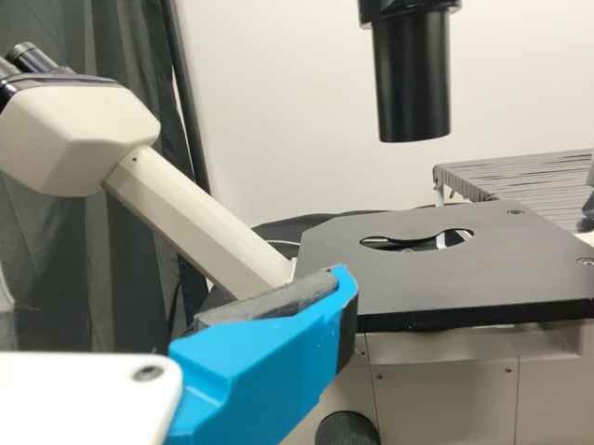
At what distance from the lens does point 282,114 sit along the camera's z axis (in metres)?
1.009

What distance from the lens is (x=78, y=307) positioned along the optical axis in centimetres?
84.9

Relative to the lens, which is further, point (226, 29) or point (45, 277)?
point (226, 29)

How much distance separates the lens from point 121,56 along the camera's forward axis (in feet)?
3.083

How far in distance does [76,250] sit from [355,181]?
644 millimetres

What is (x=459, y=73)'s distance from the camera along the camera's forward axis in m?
0.917

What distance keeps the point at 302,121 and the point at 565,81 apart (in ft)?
1.896

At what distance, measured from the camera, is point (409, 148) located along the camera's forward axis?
0.980 meters

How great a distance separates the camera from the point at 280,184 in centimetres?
106.0

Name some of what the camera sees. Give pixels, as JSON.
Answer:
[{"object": "black stage", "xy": [447, 265]}]

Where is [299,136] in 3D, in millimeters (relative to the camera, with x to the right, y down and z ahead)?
(7, -216, 1017)

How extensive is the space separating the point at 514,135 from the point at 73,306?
3.342ft

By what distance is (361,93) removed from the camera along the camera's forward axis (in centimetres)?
96.6

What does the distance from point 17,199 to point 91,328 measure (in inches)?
12.43

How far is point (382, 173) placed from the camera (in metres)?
1.007

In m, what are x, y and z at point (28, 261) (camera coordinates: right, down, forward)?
(-0.485, 0.070, 0.746)

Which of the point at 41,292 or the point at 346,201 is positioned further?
the point at 346,201
